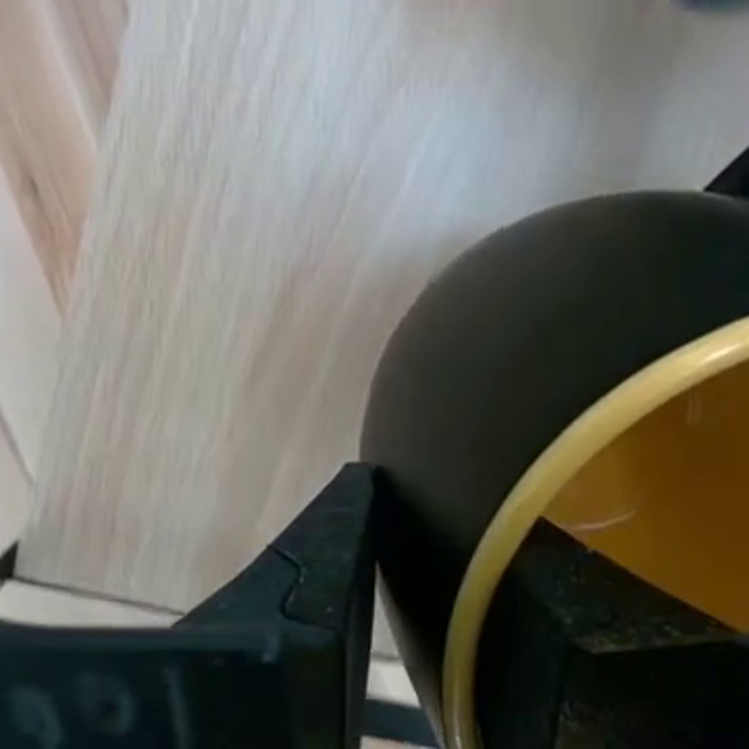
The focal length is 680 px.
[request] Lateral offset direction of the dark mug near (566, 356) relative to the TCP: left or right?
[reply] right
